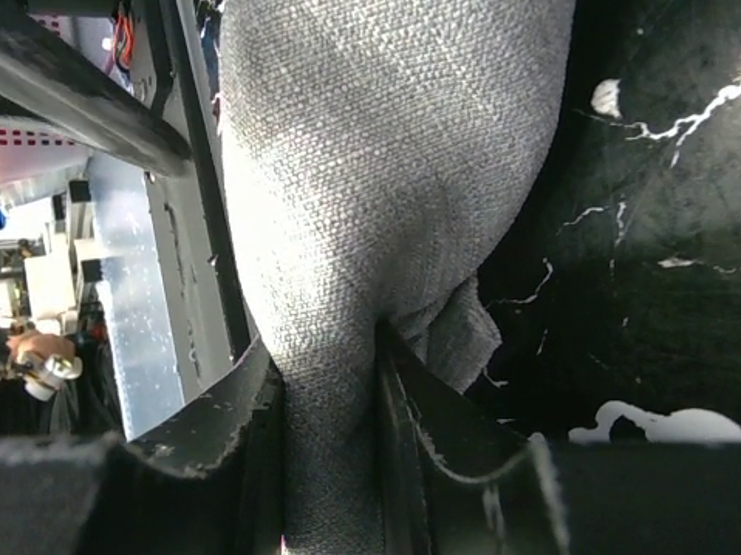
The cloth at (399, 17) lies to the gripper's right.
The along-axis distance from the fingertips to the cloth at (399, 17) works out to 0.7 cm.
